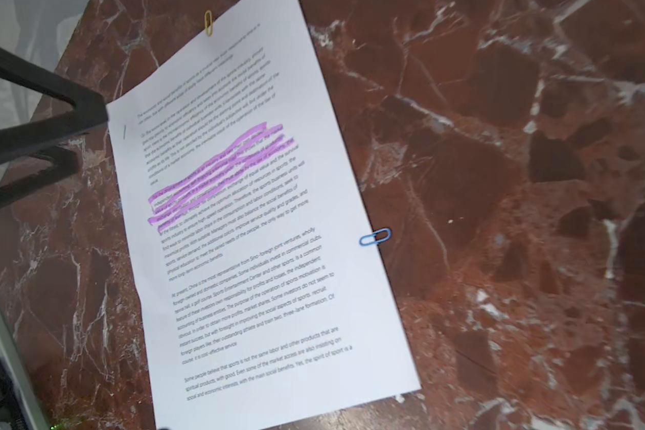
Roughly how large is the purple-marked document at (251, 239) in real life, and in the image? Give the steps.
Actual span ≈ 29.3 cm
Opposite edges: (207, 35), (291, 421)
Apparent span = √((291 − 207)² + (421 − 35)²) = 395 px
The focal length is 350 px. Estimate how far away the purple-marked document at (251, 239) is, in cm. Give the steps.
Depth = focal length × actual span / apparent span = 350 × 29.3 / 395 = 26.0 cm
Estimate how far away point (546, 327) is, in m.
0.177
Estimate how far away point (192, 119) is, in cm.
29.2
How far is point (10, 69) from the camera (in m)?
0.160
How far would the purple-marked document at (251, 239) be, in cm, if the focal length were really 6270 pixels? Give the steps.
Depth = focal length × actual span / apparent span = 6270 × 29.3 / 395 = 465.1 cm
